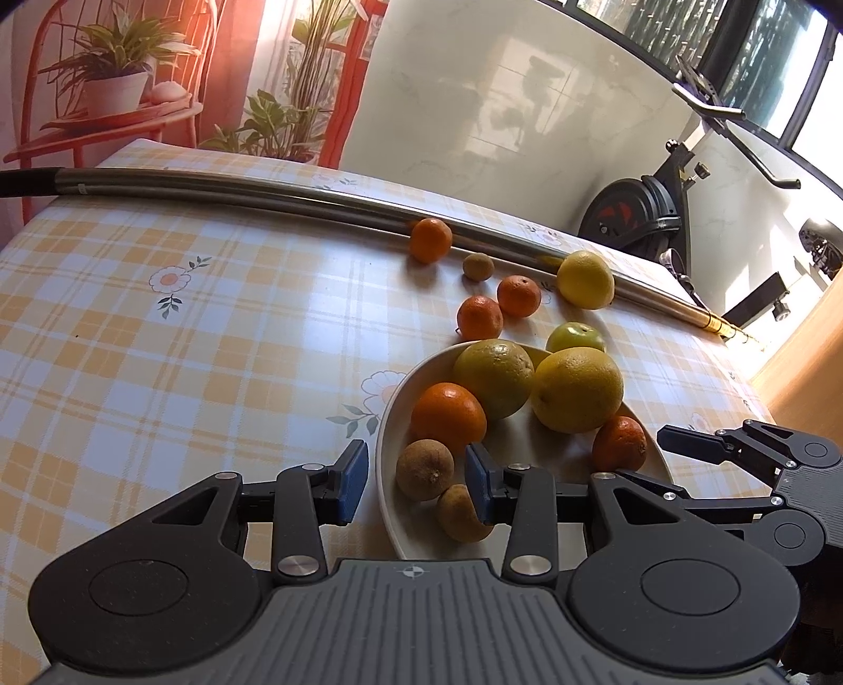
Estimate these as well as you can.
[request] distance from camera to the green apple, in inches? Reply in plain English.
[reply] Around 10.7 in.
[request] Before I pick it up, is the small brown fruit located at x=425, y=462 wider than 2 in? Answer yes or no.
[reply] no
[request] Report the depth value at the plate located at x=516, y=438. (in inches) Reply in plain English.
[reply] Its depth is about 9.1 in.
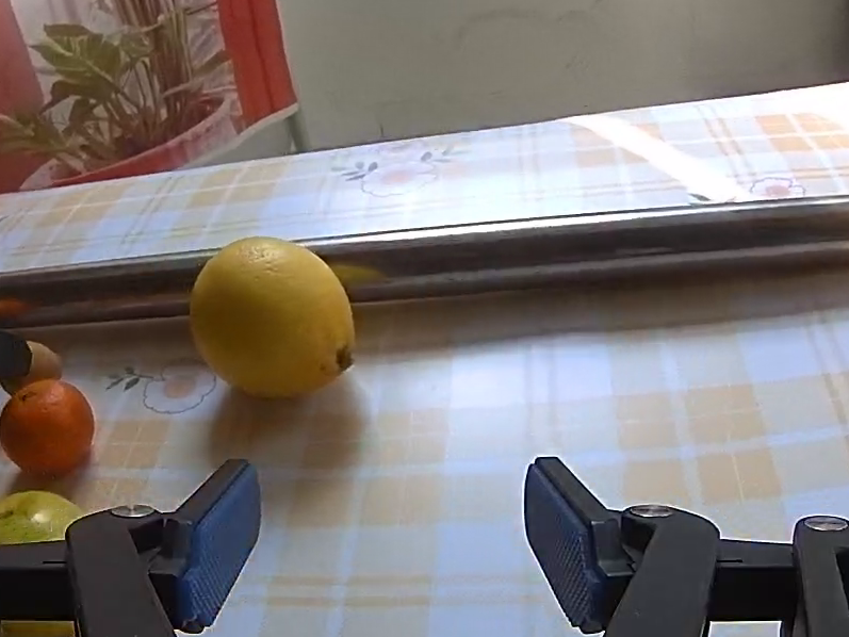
[request] distance from camera to the green apple located at x=33, y=517, in inches? Reply in plain English.
[reply] Around 8.3 in.
[request] Before I pick it up, is the large lemon located at x=270, y=314 wider than 1 in? Answer yes or no.
[reply] yes
[request] Report the depth value at the large lemon located at x=270, y=314. (in inches) Reply in plain English.
[reply] Its depth is about 10.3 in.
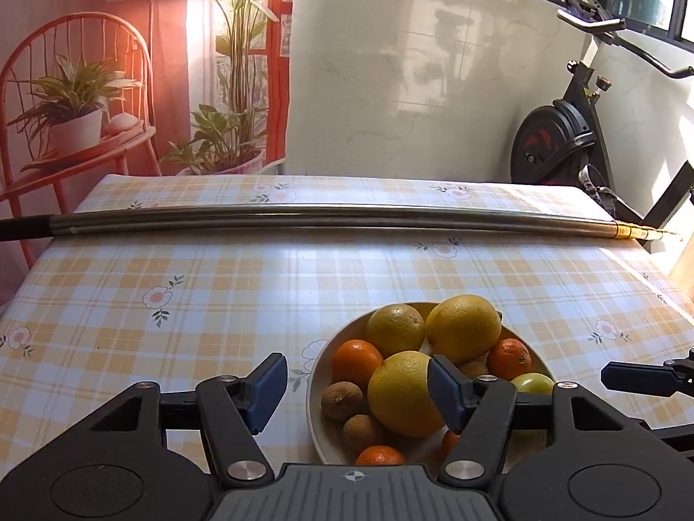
[request] distance from camera to the large lemon located at x=399, y=400, in inches? Reply in plain English.
[reply] Around 8.5 in.
[request] Before I pick it up, is the small brown kiwi located at x=341, y=400 wider than 0.7 in? Answer yes or no.
[reply] yes
[request] Report the depth value at the small brown kiwi located at x=341, y=400. (in inches) Reply in plain English.
[reply] Its depth is about 9.3 in.
